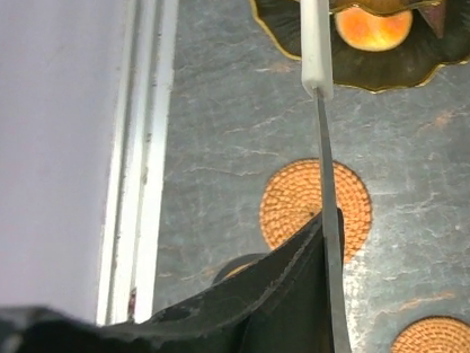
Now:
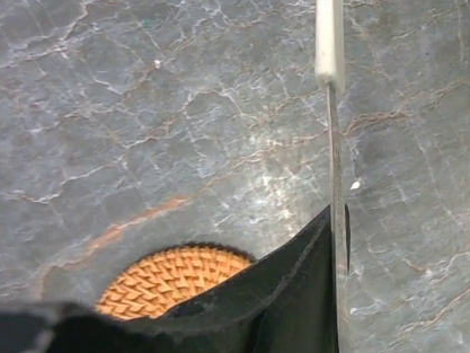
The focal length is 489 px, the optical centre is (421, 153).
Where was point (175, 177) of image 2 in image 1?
[450, 282]
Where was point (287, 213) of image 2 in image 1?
out of view
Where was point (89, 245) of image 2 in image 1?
[402, 305]
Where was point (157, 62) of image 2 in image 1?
[457, 226]
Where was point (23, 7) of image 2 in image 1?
[406, 190]
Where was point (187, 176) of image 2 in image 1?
[456, 283]
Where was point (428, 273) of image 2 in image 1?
out of view
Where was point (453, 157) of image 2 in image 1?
out of view
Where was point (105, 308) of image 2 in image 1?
[402, 338]
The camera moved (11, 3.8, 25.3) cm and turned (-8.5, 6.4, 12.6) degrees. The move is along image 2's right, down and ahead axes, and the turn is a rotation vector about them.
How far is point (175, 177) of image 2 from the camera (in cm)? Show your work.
In image 1: (450, 282)
Lens distortion: small
Without the rotation = (450, 282) rotated by (8.5, -6.4, -12.6) degrees = (414, 204)
Shift in x = 414 - 175 = 239 px
Pixels from centre = 414 - 421 = -7 px
Depth = (focal length × move right - pixels from centre × move ahead) / shift = (489 × 11 - (-7) × 25.3) / 239 = (5379 - (-177.1)) / 239 = 5556.1 / 239 = 23.2 cm
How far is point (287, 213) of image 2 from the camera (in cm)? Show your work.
In image 1: out of view, so can't triangulate
Depth ≈ 23.7 cm
